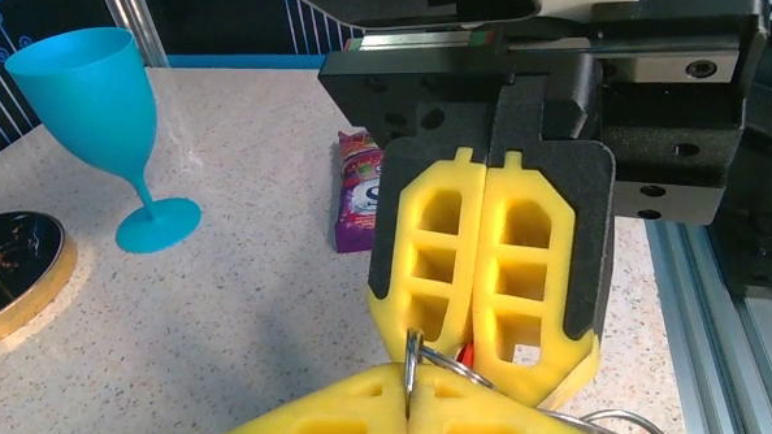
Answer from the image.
fingertip approach distance the blue goblet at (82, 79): 25.8 centimetres.
distance, fingertips to the purple packet: 38.5 centimetres.
L/R offset from the gripper to the blue goblet: 21.5 centimetres to the left.
